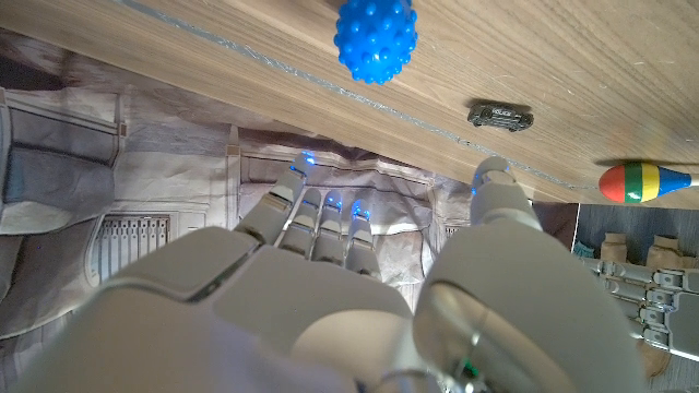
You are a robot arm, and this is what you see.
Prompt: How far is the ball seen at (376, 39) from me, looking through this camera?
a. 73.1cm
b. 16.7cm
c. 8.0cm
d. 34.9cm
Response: b.

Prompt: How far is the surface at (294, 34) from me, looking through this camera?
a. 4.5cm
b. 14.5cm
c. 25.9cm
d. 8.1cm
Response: c.

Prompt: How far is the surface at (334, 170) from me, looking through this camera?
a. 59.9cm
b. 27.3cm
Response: a.

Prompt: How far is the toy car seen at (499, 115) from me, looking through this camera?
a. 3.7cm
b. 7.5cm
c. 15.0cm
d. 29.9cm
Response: d.

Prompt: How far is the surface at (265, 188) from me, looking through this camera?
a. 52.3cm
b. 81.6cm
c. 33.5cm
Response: a.

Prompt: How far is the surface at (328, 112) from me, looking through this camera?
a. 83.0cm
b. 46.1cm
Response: b.

